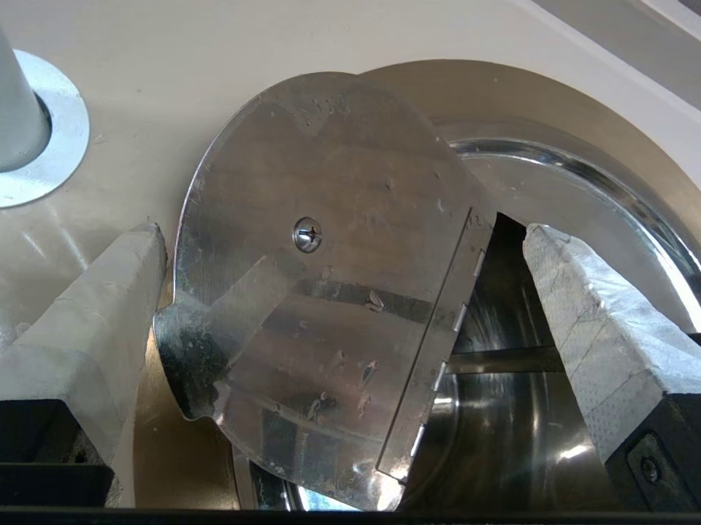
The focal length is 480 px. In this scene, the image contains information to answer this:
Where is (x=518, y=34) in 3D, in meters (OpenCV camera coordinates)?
(0.088, -0.121, 0.261)

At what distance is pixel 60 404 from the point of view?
2.75 inches

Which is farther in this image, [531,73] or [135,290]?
[531,73]

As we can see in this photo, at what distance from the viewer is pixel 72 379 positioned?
2.91 inches

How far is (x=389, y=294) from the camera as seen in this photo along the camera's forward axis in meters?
0.172

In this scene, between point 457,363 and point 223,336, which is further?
point 457,363

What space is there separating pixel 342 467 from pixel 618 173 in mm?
198

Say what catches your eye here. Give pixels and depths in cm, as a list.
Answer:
- stainless lid (312, 291): 15.0 cm

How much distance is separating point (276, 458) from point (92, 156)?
123 millimetres

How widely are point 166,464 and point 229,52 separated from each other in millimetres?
161

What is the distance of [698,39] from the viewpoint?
261 millimetres

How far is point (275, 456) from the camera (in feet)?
0.461

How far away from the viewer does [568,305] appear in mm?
112

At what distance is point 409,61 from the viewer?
230mm

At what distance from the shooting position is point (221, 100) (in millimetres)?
189

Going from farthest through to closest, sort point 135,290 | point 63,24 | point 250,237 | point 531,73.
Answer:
1. point 531,73
2. point 63,24
3. point 250,237
4. point 135,290

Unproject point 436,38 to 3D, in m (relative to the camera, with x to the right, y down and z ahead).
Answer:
(0.042, -0.111, 0.240)

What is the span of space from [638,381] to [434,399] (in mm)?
106
